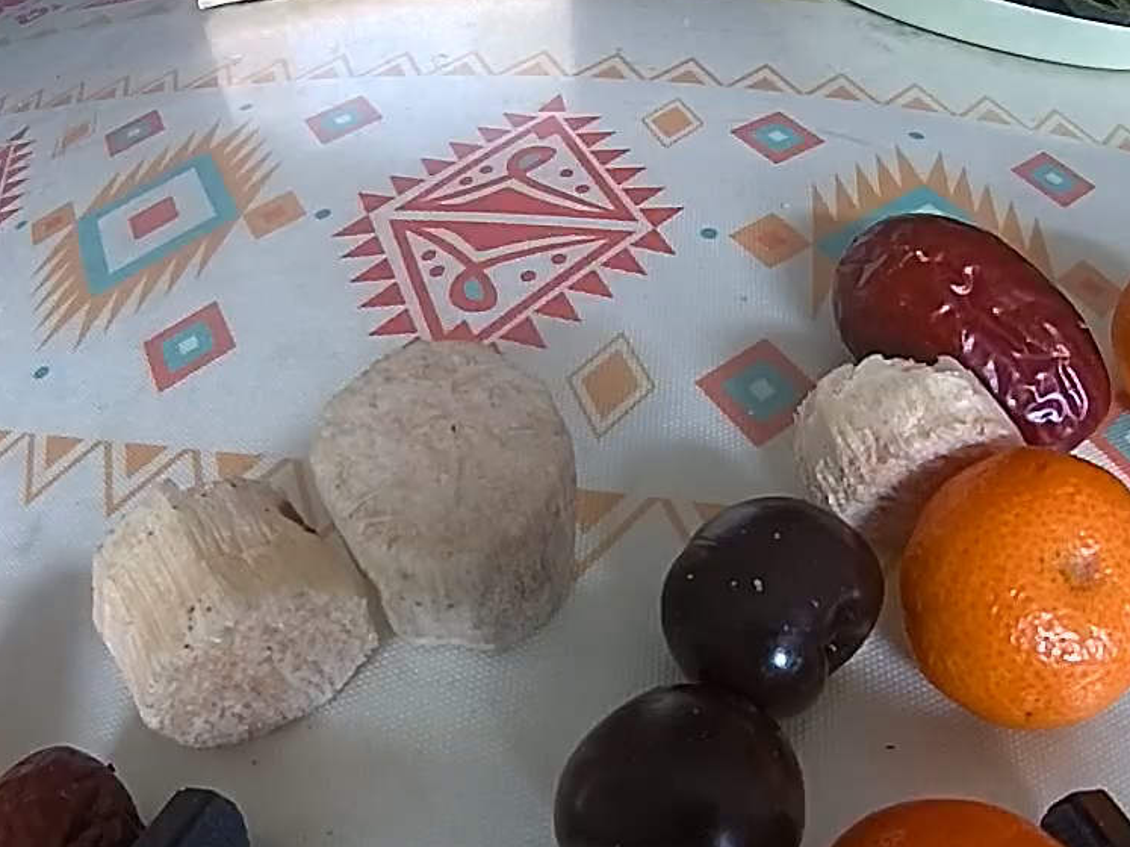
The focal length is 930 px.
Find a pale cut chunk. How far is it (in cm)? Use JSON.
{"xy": [440, 459], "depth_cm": 11.1}
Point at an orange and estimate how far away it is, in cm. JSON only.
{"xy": [1038, 567], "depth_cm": 10.3}
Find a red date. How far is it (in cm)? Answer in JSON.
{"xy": [920, 288], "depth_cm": 13.9}
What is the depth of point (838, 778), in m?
0.119
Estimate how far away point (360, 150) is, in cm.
21.0
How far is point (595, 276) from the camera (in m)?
0.178
